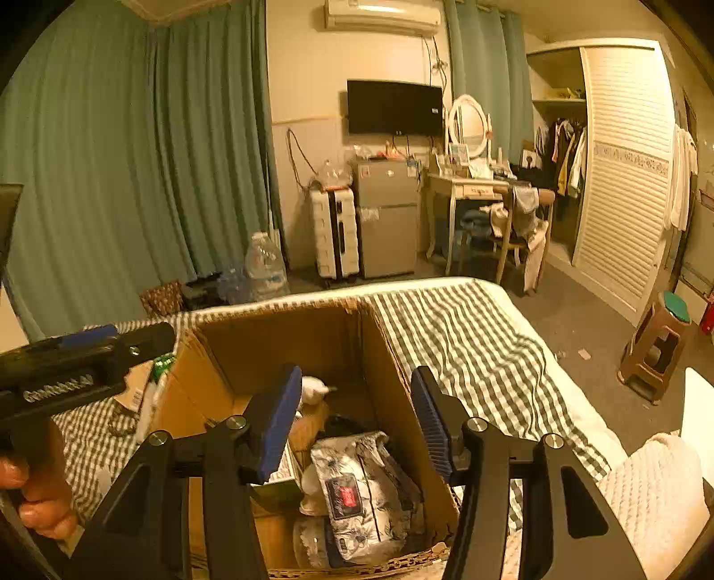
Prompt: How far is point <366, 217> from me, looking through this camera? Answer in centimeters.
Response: 163.2 centimeters

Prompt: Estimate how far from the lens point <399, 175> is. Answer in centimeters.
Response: 156.9 centimeters

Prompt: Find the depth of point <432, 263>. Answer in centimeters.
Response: 204.3 centimeters

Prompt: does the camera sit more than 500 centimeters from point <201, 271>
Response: No

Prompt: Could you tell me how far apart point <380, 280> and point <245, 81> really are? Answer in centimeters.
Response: 176.0 centimeters

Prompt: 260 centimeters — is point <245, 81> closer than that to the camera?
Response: Yes

